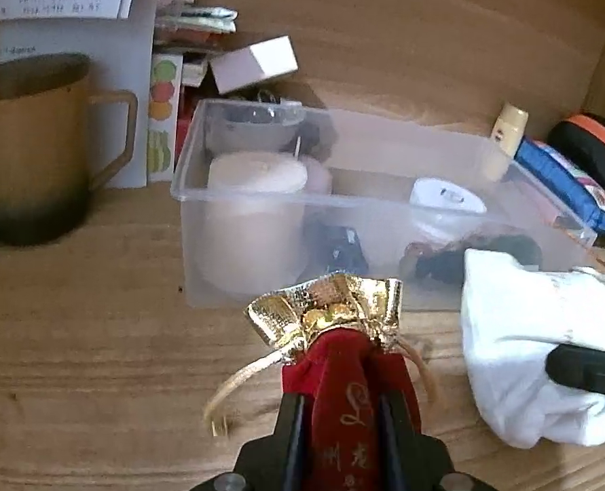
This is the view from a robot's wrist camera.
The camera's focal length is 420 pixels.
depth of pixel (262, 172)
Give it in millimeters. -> 219 mm
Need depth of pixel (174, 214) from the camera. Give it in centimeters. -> 30.0 cm
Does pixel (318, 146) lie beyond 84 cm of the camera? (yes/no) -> no
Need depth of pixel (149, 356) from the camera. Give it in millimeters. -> 190 mm
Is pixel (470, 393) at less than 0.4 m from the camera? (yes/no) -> yes
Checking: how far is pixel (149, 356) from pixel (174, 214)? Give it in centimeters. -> 13.5 cm
